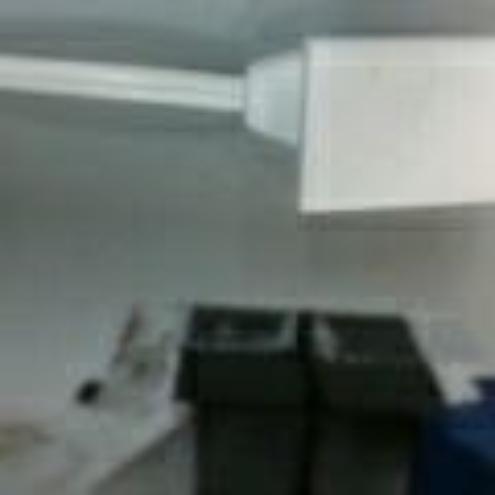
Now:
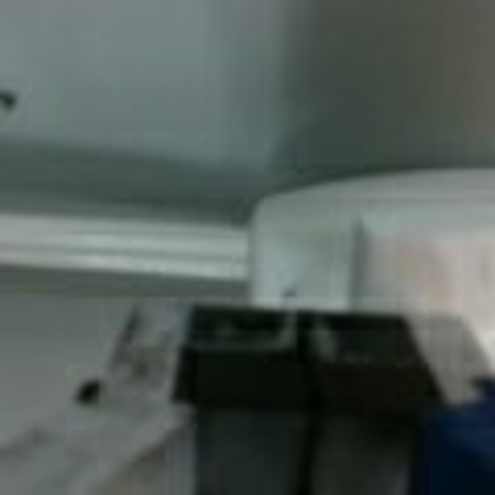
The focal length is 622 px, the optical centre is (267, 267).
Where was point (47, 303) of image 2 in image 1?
[112, 143]
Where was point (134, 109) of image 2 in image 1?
[174, 1]
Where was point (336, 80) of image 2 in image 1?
out of view
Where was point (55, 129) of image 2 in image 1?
[124, 15]
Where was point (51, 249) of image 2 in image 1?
[124, 87]
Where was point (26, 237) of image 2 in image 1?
[109, 78]
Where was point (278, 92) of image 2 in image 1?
out of view
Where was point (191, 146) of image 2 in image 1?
[210, 26]
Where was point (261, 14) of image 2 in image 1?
out of view
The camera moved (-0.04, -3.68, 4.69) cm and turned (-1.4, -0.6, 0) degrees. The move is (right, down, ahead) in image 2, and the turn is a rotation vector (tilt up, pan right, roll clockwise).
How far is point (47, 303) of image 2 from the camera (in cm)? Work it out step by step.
Same point in image 1: (112, 143)
Lens distortion: small
Without the rotation = (112, 143) rotated by (1.4, 0.6, 0) degrees = (118, 127)
Disparity in y = 127 - 303 = -176 px
Pixels from centre = 127 - 267 = -140 px
Depth = (focal length * move down - pixels from centre * move ahead) / disparity = (622 * (-3.68) - (-140) * 4.69) / (-176) = (-2288.96 - (-656.6)) / (-176) = -1632.36 / (-176) = 9.3 cm
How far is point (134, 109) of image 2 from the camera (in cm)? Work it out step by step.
Same point in image 1: (174, 1)
Lens distortion: small
Without the rotation = (174, 1) rotated by (1.4, 0.6, 0) degrees = (180, -17)
Disparity in y = -17 - 109 = -126 px
Pixels from centre = -17 - 267 = -284 px
Depth = (focal length * move down - pixels from centre * move ahead) / disparity = (622 * (-3.68) - (-284) * 4.69) / (-126) = (-2288.96 - (-1331.96)) / (-126) = -957 / (-126) = 7.6 cm
